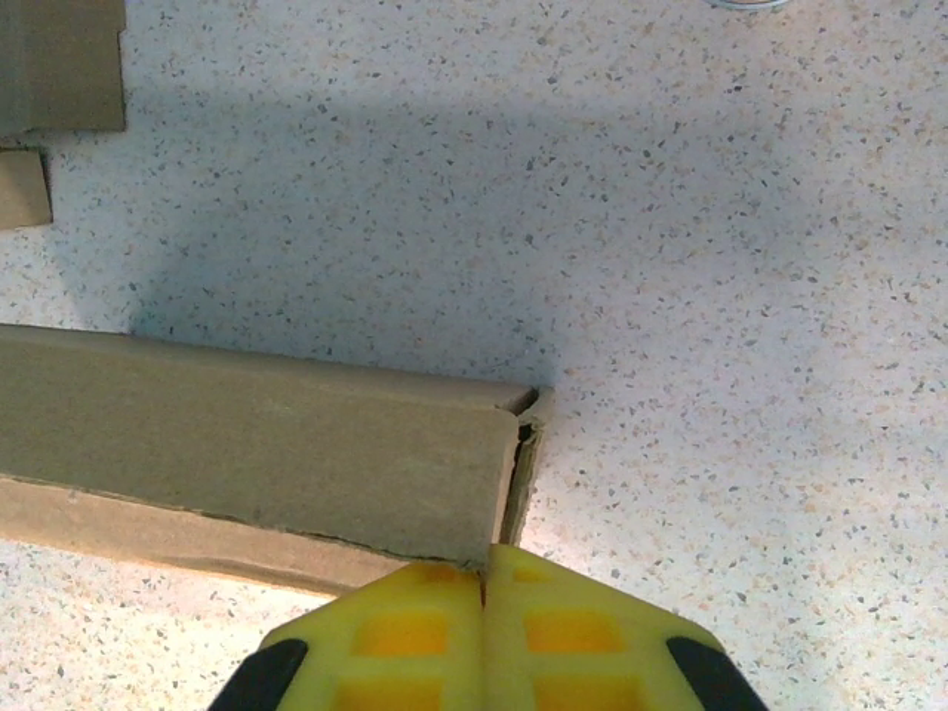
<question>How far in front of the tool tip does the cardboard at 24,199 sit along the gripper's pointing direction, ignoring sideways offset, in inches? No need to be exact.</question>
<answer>9</answer>
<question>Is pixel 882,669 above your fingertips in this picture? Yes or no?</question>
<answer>no</answer>
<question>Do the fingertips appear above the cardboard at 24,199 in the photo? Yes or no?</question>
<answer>no</answer>
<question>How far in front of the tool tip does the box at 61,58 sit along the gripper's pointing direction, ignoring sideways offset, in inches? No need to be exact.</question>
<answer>9</answer>
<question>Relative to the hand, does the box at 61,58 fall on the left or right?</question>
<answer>left</answer>
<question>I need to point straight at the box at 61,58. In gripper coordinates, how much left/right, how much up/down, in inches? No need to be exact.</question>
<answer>8 to the left and 3 up</answer>
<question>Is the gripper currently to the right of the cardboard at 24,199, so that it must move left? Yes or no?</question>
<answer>yes</answer>
